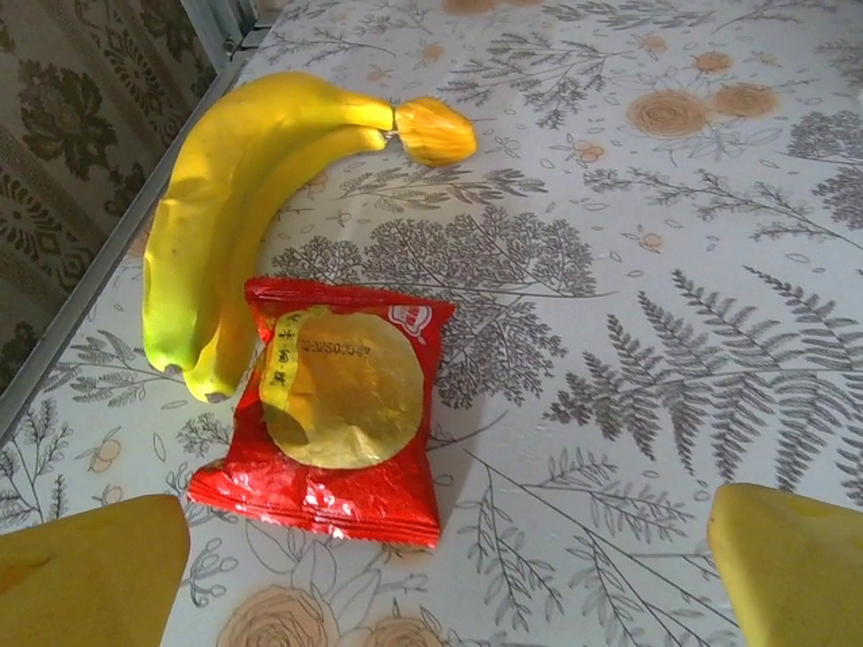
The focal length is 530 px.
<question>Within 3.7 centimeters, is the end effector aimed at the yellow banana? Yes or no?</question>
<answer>No</answer>
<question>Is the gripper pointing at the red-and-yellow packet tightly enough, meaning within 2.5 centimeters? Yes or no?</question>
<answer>No</answer>
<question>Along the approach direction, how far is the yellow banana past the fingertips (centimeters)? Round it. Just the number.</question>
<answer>15</answer>
